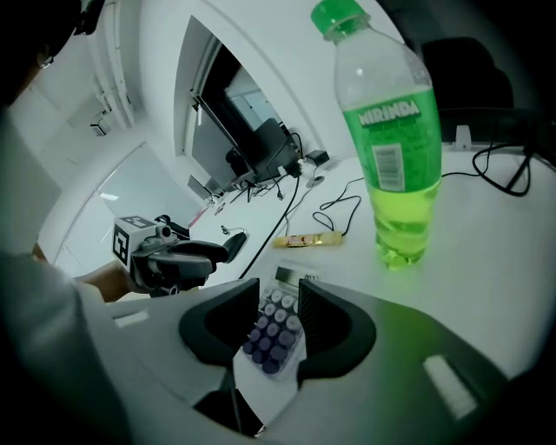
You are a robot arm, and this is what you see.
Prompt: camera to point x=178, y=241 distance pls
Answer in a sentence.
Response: Point x=178, y=241 is at a depth of 8.7 inches.

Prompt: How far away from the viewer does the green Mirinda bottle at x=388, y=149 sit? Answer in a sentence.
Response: The camera is separated from the green Mirinda bottle at x=388, y=149 by 2.0 inches.

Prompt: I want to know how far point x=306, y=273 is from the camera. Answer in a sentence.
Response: Point x=306, y=273 appears at a camera distance of 8.0 inches.

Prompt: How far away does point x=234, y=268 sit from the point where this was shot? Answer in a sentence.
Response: The depth of point x=234, y=268 is 13.0 inches.

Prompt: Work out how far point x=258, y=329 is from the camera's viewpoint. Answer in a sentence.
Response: Point x=258, y=329 appears at a camera distance of 5.6 inches.

